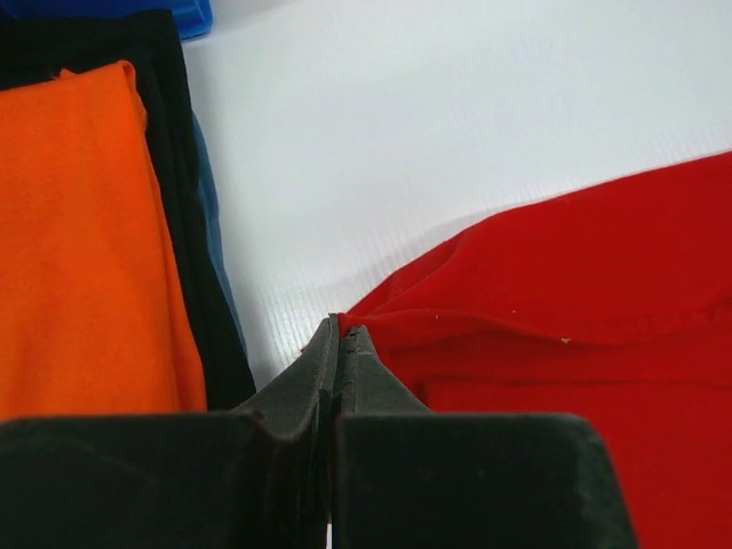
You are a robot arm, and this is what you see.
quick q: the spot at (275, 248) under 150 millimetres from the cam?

no

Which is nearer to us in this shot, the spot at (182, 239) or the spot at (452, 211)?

the spot at (182, 239)

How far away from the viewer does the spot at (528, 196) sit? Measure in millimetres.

242 millimetres

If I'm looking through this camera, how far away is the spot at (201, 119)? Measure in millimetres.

247 millimetres

